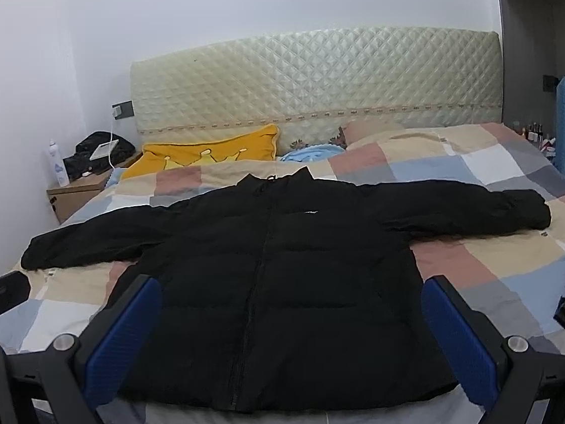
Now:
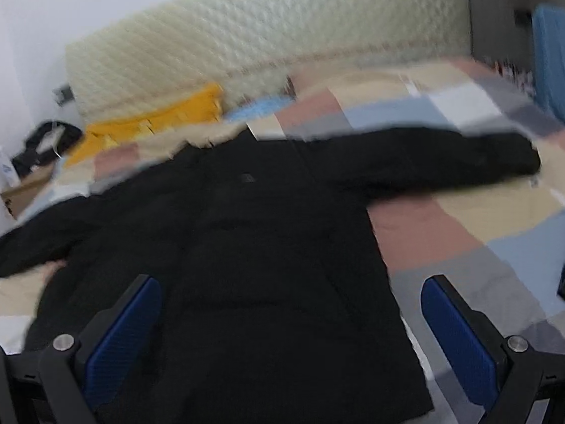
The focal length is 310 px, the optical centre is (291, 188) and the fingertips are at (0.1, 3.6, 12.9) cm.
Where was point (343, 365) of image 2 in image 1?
[391, 353]
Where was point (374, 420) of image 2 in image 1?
[415, 389]
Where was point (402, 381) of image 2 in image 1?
[435, 364]
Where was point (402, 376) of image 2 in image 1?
[435, 362]
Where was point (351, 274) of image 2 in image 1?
[397, 291]
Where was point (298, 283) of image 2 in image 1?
[356, 295]
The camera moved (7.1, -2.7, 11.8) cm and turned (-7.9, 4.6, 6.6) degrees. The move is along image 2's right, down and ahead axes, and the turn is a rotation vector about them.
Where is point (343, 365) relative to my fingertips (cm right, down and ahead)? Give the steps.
Match in image 1: (391, 353)
Lens distortion: large, but it mostly cancels out here
Corrected for the turn = (391, 353) rotated by (7.9, -4.6, -6.6) degrees = (374, 289)
Disparity in y = 289 - 365 = -76 px
Pixels from centre = 289 - 188 = 101 px
Depth = (focal length × move down - pixels from centre × move ahead) / disparity = (310 × (-2.7) - 101 × 11.8) / (-76) = (-837 - 1191.8) / (-76) = -2028.8 / (-76) = 26.7 cm
Right of the camera ≈ 5.1 cm
Down from the camera ≈ 17.5 cm
Offset = (right, down, depth) - fingertips = (5.1, 17.5, 26.7) - (0.1, 3.6, 12.9) = (5.0, 13.9, 13.8) cm
Would closing now pinch that exact spot? no
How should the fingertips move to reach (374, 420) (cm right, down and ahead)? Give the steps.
Match in image 1: (415, 389)
Lens distortion: too large to triangulate
Depth by eye ≈ 20.2 cm
Right of the camera ≈ 7.1 cm
Down from the camera ≈ 19.9 cm
Offset = (right, down, depth) - fingertips = (7.1, 19.9, 20.2) - (0.1, 3.6, 12.9) = (7.0, 16.3, 7.3) cm
Would closing now pinch that exact spot? no
